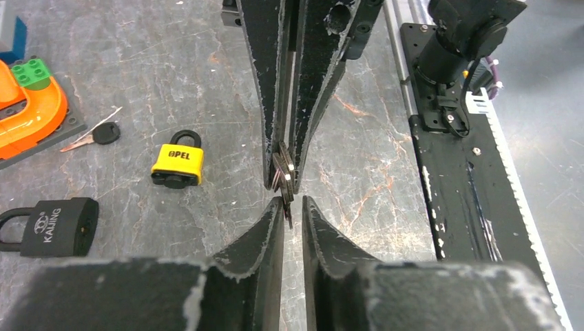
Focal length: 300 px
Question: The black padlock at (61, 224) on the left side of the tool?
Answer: Yes

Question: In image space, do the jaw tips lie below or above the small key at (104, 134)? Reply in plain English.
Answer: The jaw tips appear below the small key at (104, 134) in the picture.

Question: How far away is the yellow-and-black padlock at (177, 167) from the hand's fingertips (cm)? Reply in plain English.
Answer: Measured from the fingertips, the yellow-and-black padlock at (177, 167) is 19.9 centimeters away.

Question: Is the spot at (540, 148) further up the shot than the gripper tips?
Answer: Yes.

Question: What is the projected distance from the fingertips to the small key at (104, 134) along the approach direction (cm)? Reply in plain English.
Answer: Measured along the approach axis, the fingertips are short of the small key at (104, 134) by 16.4 centimeters.

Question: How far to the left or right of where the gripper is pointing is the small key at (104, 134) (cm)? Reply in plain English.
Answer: I need to move sideways to line up with the small key at (104, 134), and the move is 21.7 centimeters to the left.

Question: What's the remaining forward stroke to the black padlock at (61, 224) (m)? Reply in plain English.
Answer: Ignoring sideways offset, the black padlock at (61, 224) is ahead of the fingertips along the tool axis by 0.052 meters.

